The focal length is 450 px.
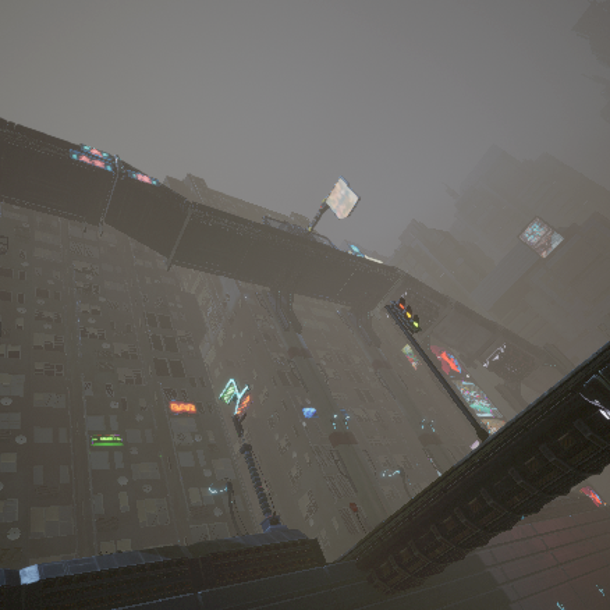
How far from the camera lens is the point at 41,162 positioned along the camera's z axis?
31.0 m

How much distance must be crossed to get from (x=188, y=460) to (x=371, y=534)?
17009mm

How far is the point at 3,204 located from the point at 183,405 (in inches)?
1075

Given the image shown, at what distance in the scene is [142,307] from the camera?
41103 mm

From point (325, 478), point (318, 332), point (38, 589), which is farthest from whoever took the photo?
point (318, 332)

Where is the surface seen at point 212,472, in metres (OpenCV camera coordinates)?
(-6.75, 12.21, 30.78)

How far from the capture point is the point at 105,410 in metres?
30.1

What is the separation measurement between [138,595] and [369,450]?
33350mm

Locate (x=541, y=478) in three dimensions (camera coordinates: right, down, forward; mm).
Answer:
(7746, 5787, 14782)

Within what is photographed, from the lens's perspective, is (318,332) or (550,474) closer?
(550,474)

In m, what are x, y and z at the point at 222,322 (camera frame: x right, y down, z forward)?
(-10.41, 2.35, 54.67)

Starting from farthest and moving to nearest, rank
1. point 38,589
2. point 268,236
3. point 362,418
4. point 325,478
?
1. point 362,418
2. point 268,236
3. point 325,478
4. point 38,589

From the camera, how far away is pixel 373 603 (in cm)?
1827

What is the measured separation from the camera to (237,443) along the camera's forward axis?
146 feet

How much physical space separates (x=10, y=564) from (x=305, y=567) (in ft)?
48.9

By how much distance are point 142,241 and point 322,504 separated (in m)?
26.1

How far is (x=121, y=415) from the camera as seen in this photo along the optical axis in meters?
30.5

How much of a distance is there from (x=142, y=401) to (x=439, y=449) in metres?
25.8

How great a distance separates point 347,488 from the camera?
121 ft

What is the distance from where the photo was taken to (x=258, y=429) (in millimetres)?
42809

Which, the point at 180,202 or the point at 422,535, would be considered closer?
the point at 422,535

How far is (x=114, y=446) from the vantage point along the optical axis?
28.3 metres

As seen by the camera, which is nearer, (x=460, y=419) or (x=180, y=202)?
(x=180, y=202)
